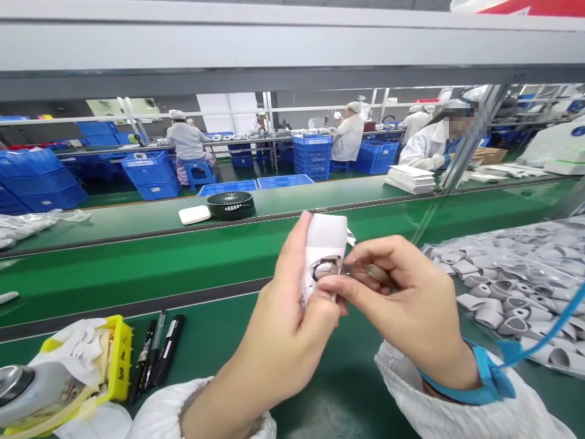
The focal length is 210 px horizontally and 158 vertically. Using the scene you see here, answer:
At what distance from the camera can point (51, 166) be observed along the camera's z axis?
2584mm

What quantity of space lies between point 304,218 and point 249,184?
5.676ft

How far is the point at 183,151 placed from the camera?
312.1 cm

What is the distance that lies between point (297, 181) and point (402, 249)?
5.886 feet

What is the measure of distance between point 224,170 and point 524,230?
564.9 cm

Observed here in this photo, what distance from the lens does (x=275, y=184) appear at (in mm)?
1839

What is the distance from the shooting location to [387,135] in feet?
18.123

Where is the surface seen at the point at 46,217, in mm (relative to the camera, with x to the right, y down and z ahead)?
(-942, -8, 791)

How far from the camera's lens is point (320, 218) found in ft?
0.506

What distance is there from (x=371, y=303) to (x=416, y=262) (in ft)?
0.154

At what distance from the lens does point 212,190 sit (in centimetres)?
171.6

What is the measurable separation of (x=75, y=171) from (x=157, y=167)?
2.116 meters

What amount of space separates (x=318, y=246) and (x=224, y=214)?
2.169 feet

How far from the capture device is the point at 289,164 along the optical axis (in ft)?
13.247

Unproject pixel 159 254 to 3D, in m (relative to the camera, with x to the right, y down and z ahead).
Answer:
(-0.373, 0.128, 0.579)

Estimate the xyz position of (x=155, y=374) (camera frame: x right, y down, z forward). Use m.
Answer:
(-0.197, 0.294, 0.283)

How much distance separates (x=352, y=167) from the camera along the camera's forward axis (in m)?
3.940

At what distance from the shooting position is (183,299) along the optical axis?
396mm

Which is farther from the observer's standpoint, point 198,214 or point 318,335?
point 198,214
